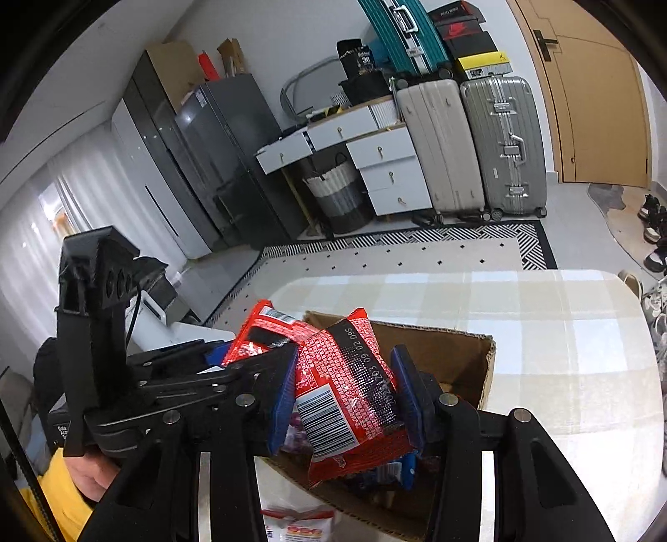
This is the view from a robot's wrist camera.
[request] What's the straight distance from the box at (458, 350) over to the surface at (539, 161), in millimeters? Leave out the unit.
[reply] 1363
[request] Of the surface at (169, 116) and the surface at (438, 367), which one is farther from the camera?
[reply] surface at (169, 116)
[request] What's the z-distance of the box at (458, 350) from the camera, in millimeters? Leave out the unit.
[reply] 209
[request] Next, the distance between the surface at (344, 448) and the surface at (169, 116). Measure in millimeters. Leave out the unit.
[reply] 2749
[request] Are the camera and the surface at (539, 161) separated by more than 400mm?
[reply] yes
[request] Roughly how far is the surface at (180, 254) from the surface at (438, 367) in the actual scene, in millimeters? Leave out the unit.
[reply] 3778
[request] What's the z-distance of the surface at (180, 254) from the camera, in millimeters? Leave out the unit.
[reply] 3064
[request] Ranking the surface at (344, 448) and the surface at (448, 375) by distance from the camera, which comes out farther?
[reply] surface at (448, 375)
